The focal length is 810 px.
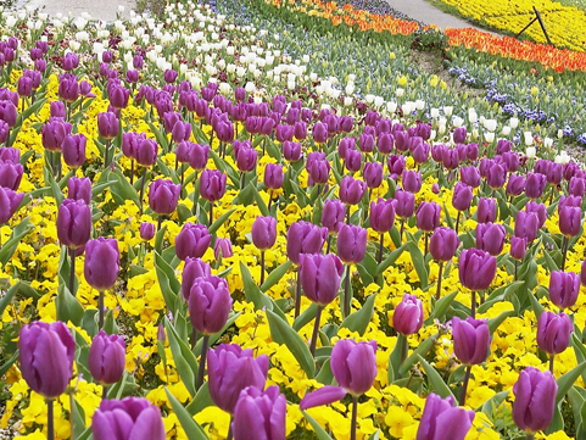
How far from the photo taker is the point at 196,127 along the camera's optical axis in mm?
5426

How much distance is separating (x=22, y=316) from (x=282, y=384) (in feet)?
3.06

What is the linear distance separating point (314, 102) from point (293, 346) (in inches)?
201

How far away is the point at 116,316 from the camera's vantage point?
3.04m

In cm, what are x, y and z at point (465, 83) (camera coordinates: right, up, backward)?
(235, 185, -1116)

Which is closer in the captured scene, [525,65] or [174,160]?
[174,160]

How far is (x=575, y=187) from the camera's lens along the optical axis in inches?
175

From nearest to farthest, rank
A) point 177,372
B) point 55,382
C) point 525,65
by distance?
point 55,382
point 177,372
point 525,65

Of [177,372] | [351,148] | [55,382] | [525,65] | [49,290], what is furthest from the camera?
[525,65]

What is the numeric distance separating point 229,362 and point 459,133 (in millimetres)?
4083

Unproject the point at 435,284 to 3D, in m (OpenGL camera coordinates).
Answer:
(0.59, -0.27, -3.43)

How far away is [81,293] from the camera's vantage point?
270cm

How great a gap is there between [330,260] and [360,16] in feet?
41.4

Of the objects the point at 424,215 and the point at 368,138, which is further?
the point at 368,138

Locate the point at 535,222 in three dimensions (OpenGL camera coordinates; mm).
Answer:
(1031, -10, -3511)

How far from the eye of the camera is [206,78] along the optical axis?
7797mm

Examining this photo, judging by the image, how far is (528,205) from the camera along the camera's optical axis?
12.4 feet

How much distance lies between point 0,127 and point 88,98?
231cm

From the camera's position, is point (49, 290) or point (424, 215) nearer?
point (49, 290)

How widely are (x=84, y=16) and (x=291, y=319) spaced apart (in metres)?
6.73

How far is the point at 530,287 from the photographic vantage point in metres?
3.58

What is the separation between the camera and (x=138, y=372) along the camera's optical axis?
260 cm

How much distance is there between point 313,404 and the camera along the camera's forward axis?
1.68 m
